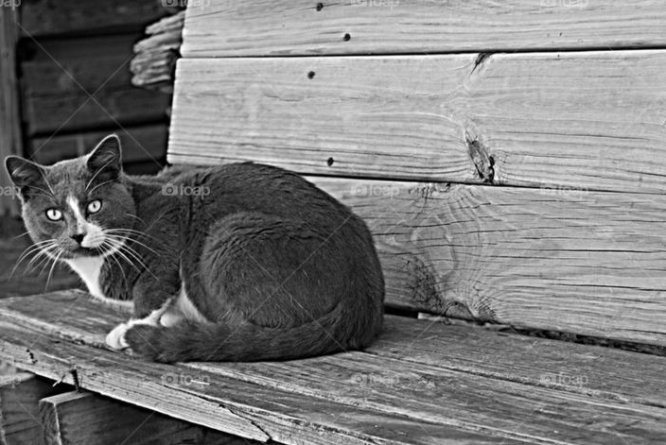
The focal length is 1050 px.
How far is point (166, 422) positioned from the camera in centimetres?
246

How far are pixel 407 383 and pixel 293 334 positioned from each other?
1.07 feet

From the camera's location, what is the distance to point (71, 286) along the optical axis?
602 centimetres

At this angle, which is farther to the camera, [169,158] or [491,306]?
[169,158]

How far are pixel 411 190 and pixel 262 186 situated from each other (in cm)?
43

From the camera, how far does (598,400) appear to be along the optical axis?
187cm

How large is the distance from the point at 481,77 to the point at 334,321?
73cm

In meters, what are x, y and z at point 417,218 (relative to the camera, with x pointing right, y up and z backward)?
(0.22, 0.01, -2.73)

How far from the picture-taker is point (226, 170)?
264 centimetres

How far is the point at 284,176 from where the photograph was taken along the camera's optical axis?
2563 mm

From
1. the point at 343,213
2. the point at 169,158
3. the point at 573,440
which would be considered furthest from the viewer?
the point at 169,158

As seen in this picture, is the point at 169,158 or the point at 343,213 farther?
the point at 169,158

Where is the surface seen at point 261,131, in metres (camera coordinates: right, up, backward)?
(-0.21, 0.27, -3.06)

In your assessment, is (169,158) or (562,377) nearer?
(562,377)

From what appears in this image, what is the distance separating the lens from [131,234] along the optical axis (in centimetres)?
257

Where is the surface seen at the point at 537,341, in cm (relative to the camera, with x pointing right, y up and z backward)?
(47, -27, -239)

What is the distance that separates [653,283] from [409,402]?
726 millimetres

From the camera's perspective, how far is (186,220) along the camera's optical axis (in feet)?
8.40

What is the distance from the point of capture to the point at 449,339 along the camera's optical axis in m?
2.43

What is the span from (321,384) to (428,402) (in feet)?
0.84

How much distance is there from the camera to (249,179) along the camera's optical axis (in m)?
2.57

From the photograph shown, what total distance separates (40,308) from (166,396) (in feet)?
2.84

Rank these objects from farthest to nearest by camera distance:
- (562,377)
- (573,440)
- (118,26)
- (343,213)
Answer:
(118,26) > (343,213) > (562,377) > (573,440)
